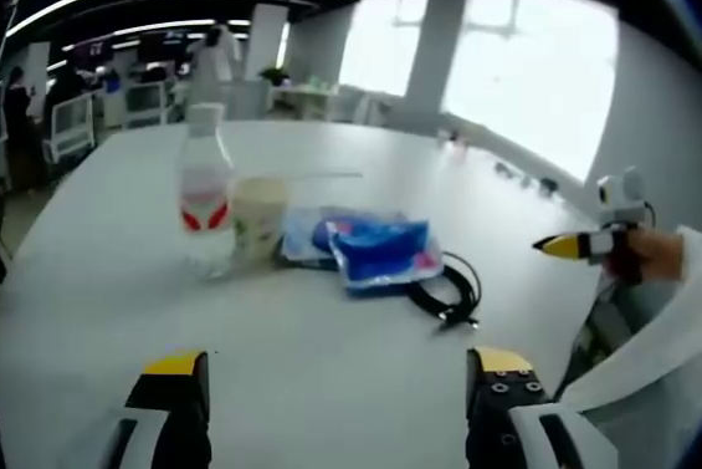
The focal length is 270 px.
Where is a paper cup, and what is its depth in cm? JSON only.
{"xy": [259, 197], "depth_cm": 27.3}
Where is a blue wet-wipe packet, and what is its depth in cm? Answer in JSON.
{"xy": [377, 253], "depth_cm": 30.9}
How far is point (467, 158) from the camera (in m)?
1.146
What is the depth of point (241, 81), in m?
1.128
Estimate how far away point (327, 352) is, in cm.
22.6
